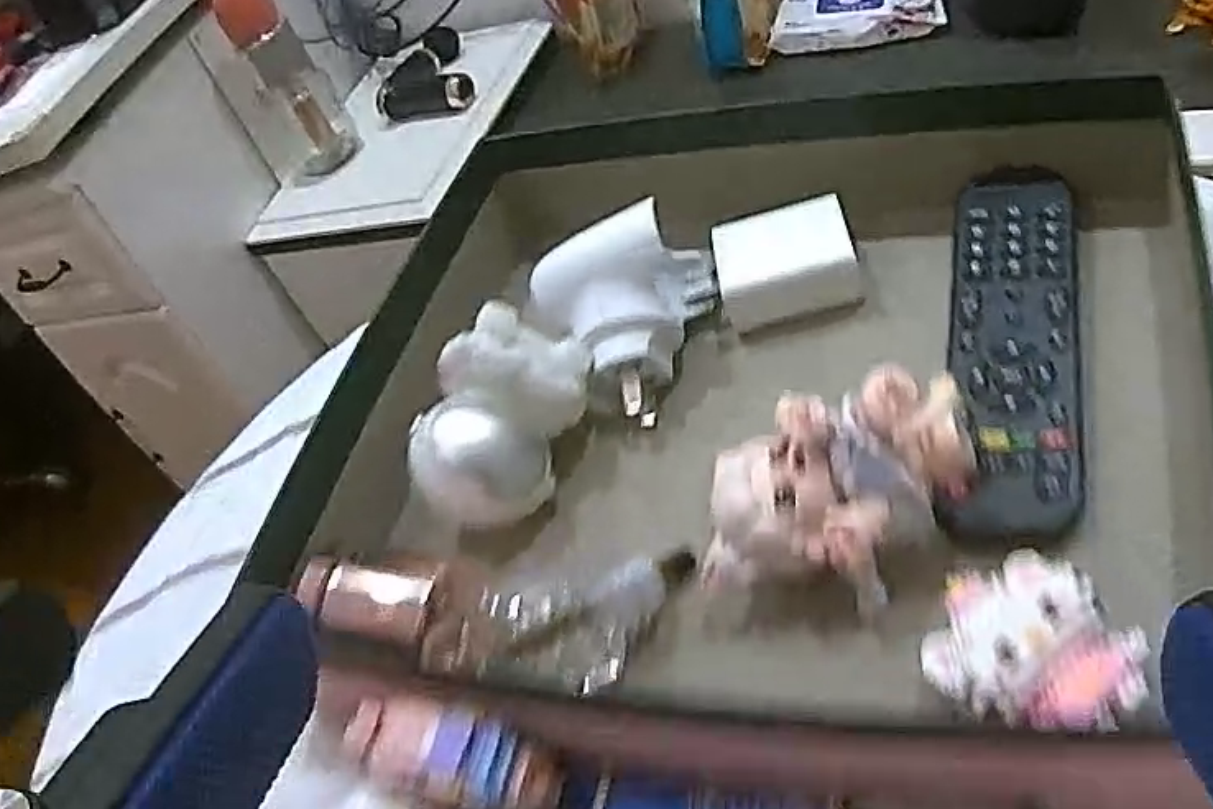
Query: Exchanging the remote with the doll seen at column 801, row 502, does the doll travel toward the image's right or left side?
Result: Right
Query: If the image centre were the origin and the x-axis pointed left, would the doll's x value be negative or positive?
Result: Negative
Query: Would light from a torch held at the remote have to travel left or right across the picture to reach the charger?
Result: Left
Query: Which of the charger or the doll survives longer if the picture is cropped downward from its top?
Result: The doll
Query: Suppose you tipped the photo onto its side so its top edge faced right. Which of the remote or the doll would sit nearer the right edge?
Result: The remote
